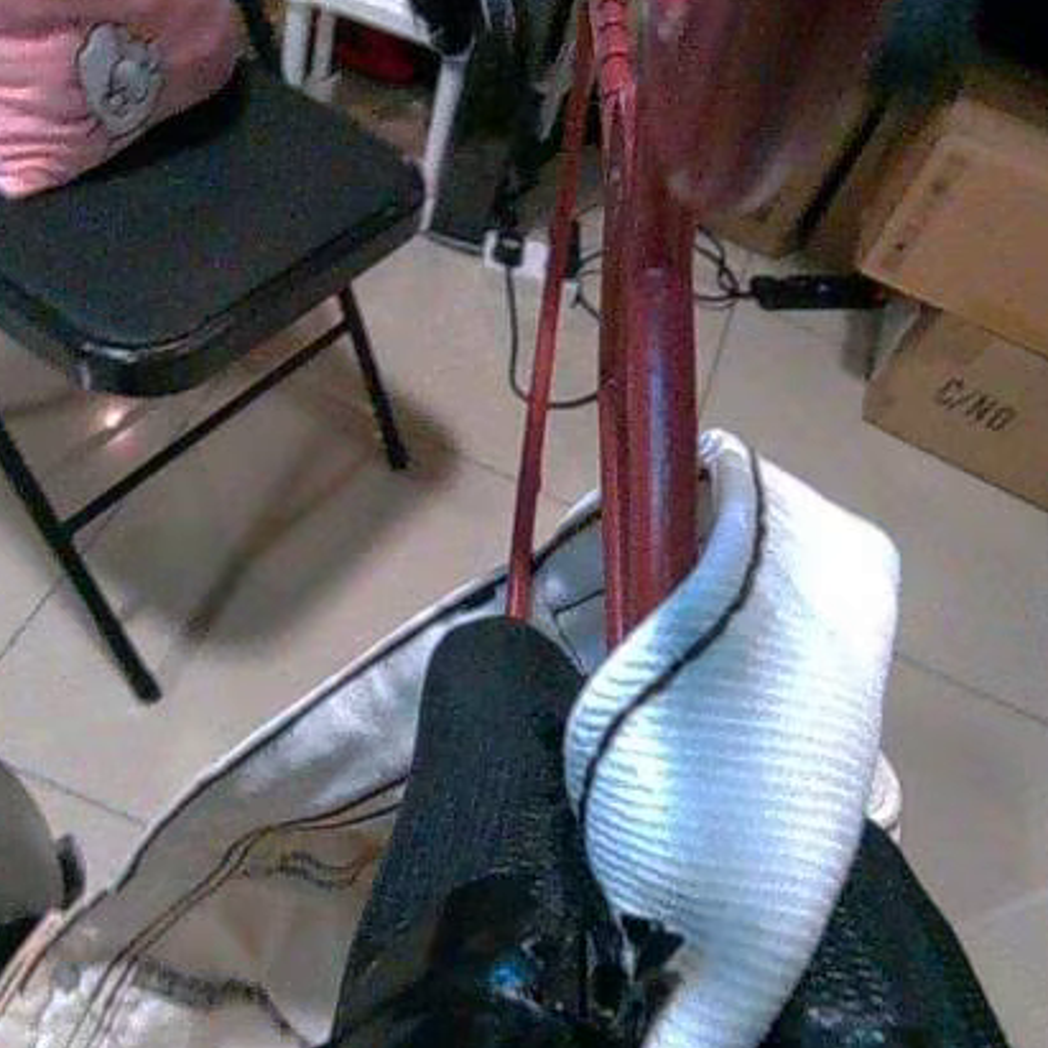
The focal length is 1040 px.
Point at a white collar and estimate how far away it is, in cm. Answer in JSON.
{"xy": [740, 748], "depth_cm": 6.0}
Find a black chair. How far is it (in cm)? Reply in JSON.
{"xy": [100, 212], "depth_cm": 80.3}
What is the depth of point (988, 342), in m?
1.306
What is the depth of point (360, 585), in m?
1.107
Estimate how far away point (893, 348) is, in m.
1.410
